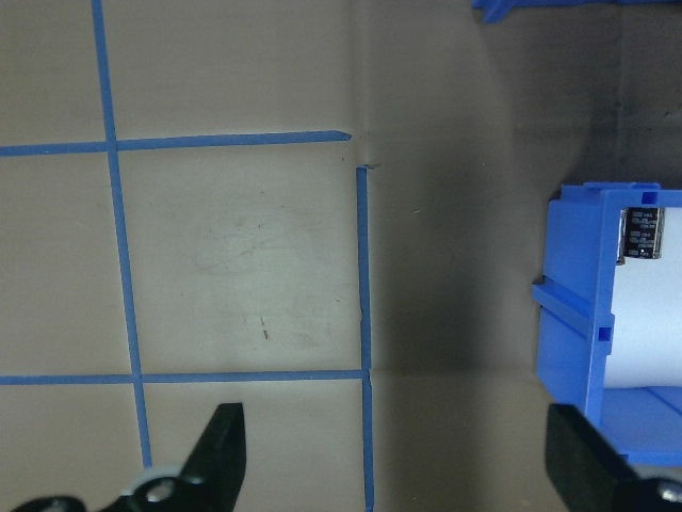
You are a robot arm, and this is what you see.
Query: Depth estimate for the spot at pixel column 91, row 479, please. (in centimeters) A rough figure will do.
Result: 54
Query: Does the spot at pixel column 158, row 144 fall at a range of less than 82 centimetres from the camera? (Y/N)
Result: Y
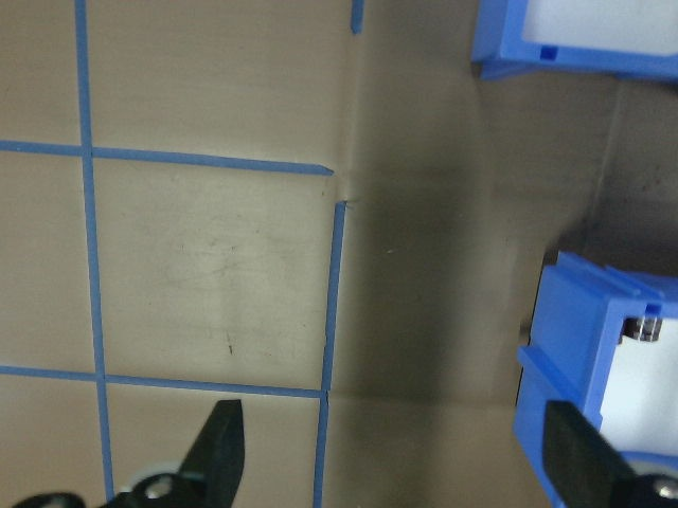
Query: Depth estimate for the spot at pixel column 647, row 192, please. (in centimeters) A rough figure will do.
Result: 46
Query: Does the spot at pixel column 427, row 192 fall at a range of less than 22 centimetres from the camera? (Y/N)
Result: N
